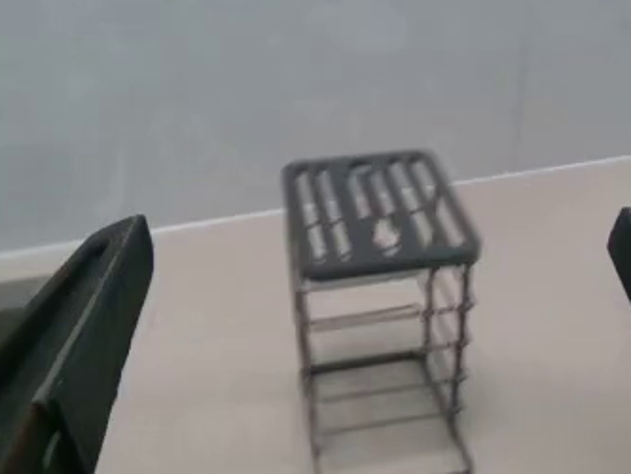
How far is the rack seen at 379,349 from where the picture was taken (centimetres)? The estimated depth of the rack seen at 379,349 from the camera is 61.8cm.
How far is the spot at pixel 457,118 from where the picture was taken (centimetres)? The estimated depth of the spot at pixel 457,118 from the camera is 92.0cm.
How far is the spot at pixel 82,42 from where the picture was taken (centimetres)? The estimated depth of the spot at pixel 82,42 from the camera is 76.1cm.
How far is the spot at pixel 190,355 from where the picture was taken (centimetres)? The estimated depth of the spot at pixel 190,355 from the camera is 61.9cm.
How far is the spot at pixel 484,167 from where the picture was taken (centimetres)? The estimated depth of the spot at pixel 484,167 from the camera is 97.0cm.
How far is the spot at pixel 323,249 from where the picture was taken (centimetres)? The estimated depth of the spot at pixel 323,249 from the camera is 37.7cm.
